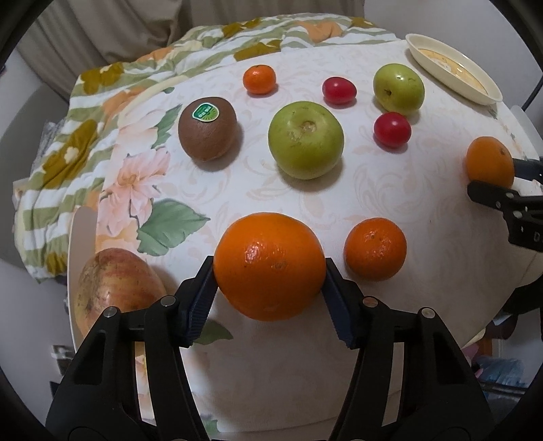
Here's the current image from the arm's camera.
Question: If the arm drove the camera straight at either of the big orange at x=268, y=262 or the kiwi at the same speed, which would leave more time to stop before impact?
Answer: The kiwi.

Question: If a lamp at the camera lit two equally pale objects, which would get less light, the kiwi or the big orange at x=268, y=262?
Answer: The kiwi.

